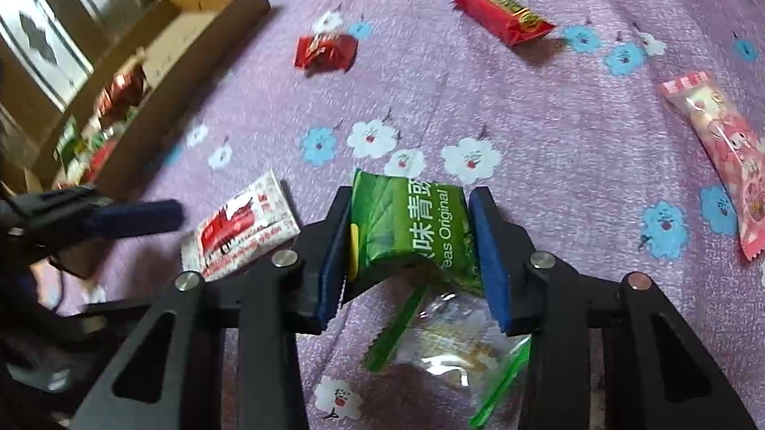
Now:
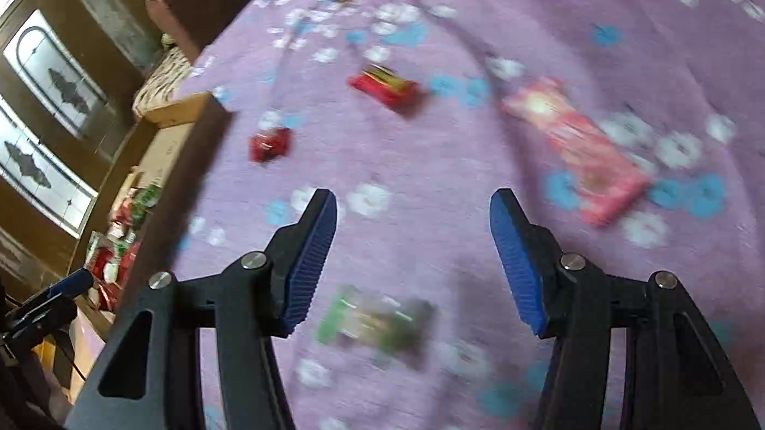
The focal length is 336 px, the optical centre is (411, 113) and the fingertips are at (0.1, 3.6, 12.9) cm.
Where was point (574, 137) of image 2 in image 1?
[743, 148]
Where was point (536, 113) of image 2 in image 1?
[698, 106]
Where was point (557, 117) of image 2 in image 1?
[725, 119]
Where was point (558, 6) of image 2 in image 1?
out of view
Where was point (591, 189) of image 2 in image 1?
[751, 215]
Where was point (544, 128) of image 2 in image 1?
[706, 127]
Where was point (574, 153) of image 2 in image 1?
[745, 168]
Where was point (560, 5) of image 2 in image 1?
out of view
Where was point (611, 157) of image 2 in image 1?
out of view
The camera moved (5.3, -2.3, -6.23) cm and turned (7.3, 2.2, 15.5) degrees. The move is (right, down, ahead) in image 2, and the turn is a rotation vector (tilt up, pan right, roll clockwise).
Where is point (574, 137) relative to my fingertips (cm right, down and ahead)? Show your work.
Same point in image 1: (743, 148)
Lens distortion: too large to triangulate
Estimated depth ≈ 15.4 cm
Right of the camera ≈ 8.1 cm
Down from the camera ≈ 1.2 cm
From the fingertips = (right, down, depth) − fingertips = (8.1, 1.2, 15.4) − (0.1, 3.6, 12.9) = (8.0, -2.4, 2.5) cm
If I closed now, would that point be between the fingertips? no
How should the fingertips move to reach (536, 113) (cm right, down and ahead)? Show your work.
Same point in image 1: (698, 106)
Lens distortion: too large to triangulate
Estimated depth ≈ 17.5 cm
Right of the camera ≈ 6.8 cm
Down from the camera ≈ 0.0 cm
From the fingertips = (right, down, depth) − fingertips = (6.8, 0.0, 17.5) − (0.1, 3.6, 12.9) = (6.7, -3.6, 4.6) cm
If I closed now, would that point be between the fingertips? no
